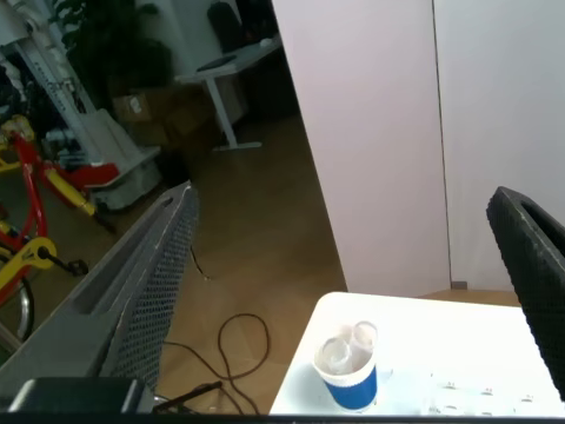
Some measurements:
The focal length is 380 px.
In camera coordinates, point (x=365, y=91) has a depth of 1.075 m.
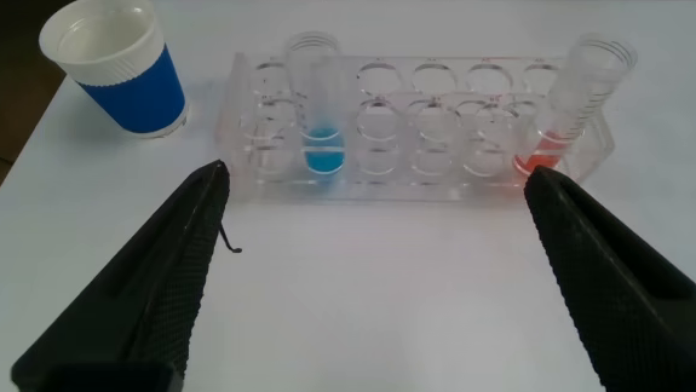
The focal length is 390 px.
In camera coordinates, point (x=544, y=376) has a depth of 0.233 m.
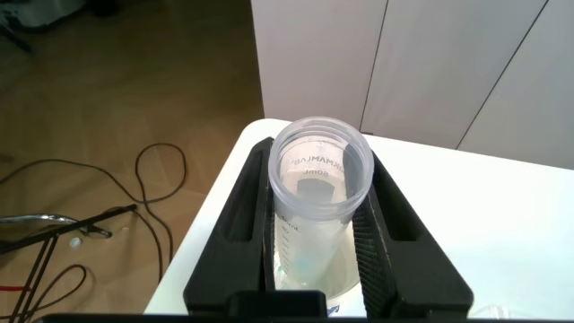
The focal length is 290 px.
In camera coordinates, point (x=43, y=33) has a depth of 2.167 m.
